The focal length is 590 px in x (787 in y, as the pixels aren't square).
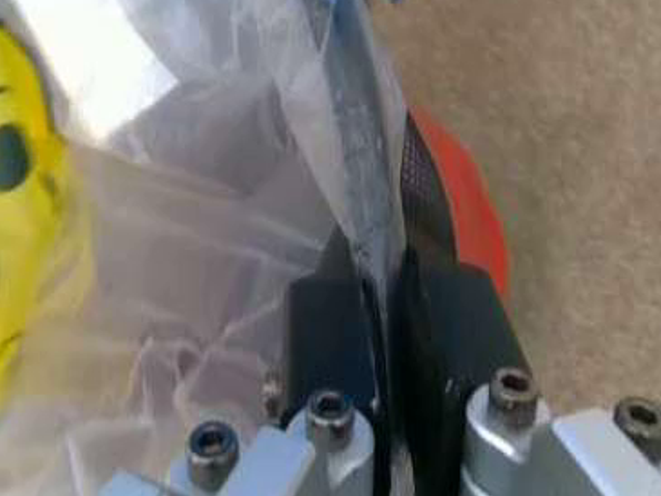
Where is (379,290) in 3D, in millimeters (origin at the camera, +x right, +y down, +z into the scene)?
(9, 6, 113)

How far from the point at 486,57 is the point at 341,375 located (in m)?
0.333

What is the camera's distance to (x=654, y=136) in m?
0.346

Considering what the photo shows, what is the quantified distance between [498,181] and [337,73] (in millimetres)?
281

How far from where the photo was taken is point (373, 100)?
11.8 centimetres

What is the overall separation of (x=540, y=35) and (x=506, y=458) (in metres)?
0.337

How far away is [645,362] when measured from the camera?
33.6 cm

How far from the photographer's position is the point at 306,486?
0.073 metres

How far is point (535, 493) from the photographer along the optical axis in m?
0.082

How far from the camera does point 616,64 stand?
35.9 centimetres

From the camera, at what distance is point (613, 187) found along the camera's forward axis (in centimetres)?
35.2

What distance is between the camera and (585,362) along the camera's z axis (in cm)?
34.7

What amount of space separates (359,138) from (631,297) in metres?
0.283

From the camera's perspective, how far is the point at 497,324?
102mm

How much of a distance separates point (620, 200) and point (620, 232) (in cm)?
1.5

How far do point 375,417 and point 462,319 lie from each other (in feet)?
0.077

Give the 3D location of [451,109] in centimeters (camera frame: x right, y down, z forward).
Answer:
(8.0, -6.9, 39.4)

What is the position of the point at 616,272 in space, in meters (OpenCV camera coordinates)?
(0.166, 0.011, 0.346)
